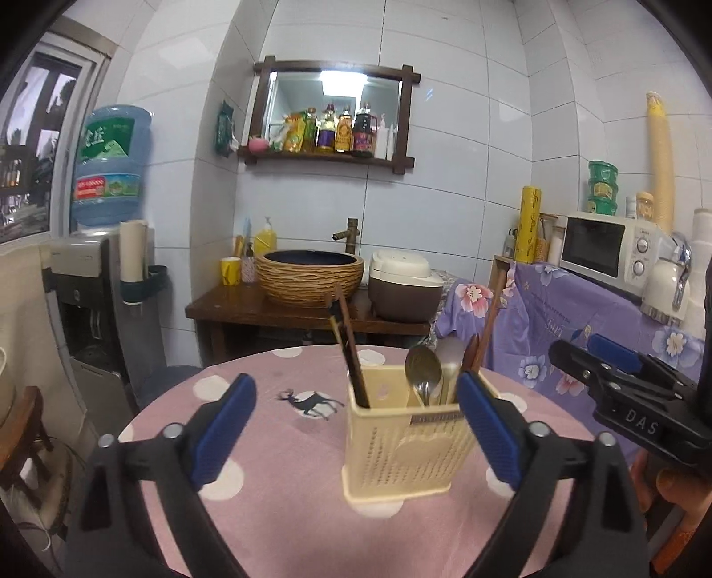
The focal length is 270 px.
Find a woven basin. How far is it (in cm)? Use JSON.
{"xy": [295, 278], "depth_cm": 79.4}
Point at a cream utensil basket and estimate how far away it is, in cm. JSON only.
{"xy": [406, 448], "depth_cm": 22.1}
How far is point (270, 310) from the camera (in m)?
0.82
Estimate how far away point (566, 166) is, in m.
0.88
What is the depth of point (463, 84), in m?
0.99
